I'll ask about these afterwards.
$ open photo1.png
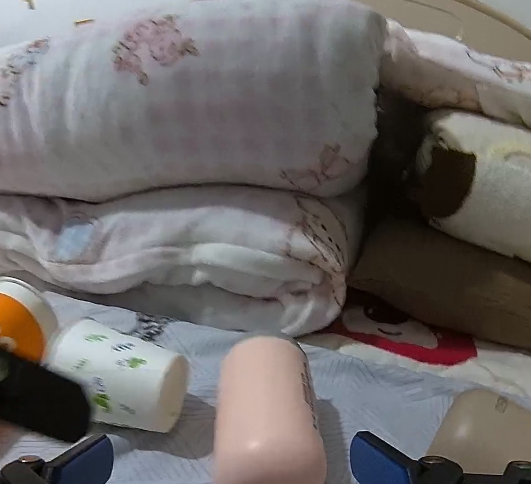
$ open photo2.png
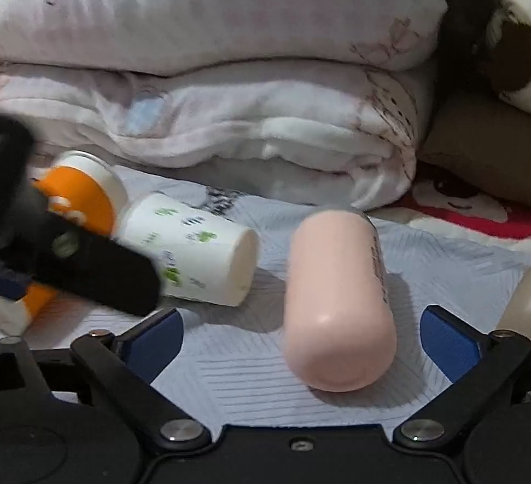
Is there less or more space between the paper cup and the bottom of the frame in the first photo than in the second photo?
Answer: Less
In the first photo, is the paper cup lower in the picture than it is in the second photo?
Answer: Yes
